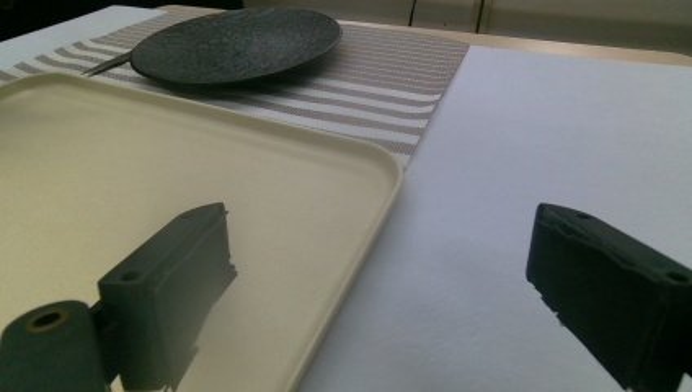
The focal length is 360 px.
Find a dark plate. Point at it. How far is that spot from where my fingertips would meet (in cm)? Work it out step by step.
Where the fingertips would meet: at (373, 223), depth ≈ 11.2 cm
Dark plate: at (232, 46), depth ≈ 37.0 cm
Ahead = object depth − fingertip depth = 37.0 − 11.2 = 25.8 cm
Right of the fingertips ≈ -12.7 cm
Down from the fingertips ≈ -16.6 cm
Total distance = √(ahead² + right² + down²) = √(25.8² + (-12.7)² + (-16.6)²) = 33.2 cm
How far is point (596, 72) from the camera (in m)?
0.31
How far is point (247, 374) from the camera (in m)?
0.14
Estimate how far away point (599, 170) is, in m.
0.21
